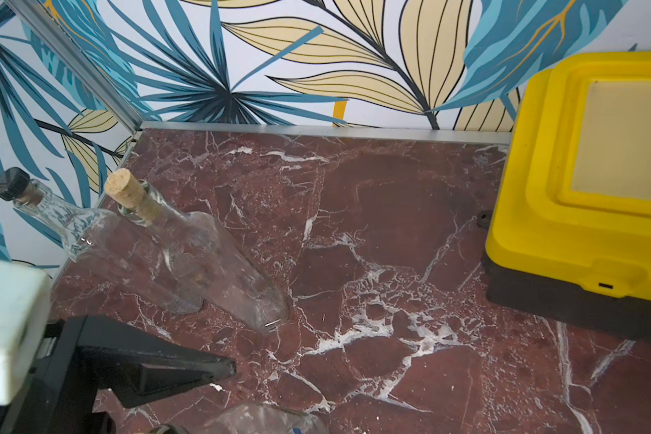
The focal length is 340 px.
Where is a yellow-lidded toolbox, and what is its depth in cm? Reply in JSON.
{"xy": [632, 210], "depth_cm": 21.2}
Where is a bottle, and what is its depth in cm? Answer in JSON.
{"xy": [104, 243], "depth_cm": 36.3}
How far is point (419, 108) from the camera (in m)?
0.502
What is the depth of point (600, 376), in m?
0.325
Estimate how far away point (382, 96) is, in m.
0.510
